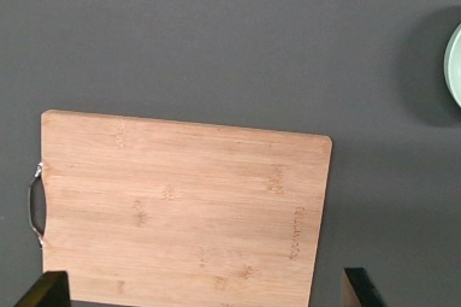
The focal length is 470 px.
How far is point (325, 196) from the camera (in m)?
0.56
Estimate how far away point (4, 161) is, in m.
0.56
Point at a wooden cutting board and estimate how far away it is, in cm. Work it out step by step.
Pixel: (173, 214)
Edge pixels: (47, 204), (319, 229)
Size in pixels = sqrt((319 - 47)^2 + (229 - 204)^2) = 273 px
True size ≈ 32.7 cm
Depth = focal length * true size / size in pixels = 470 * 32.7 / 273 = 56.3 cm
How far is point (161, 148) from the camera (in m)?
0.54
